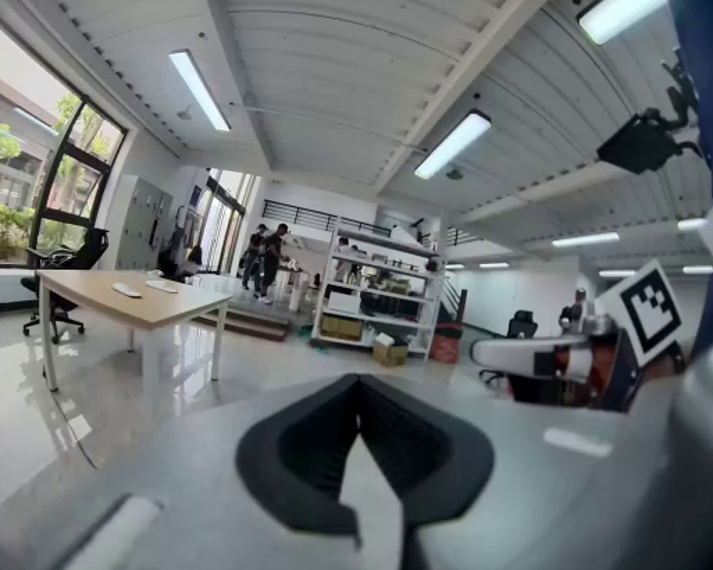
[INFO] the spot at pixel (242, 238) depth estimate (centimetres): 493
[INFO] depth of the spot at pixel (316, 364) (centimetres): 237
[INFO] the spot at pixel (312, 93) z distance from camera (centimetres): 155
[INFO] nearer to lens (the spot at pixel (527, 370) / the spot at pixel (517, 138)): spot at pixel (527, 370)
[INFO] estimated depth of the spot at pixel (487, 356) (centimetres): 16
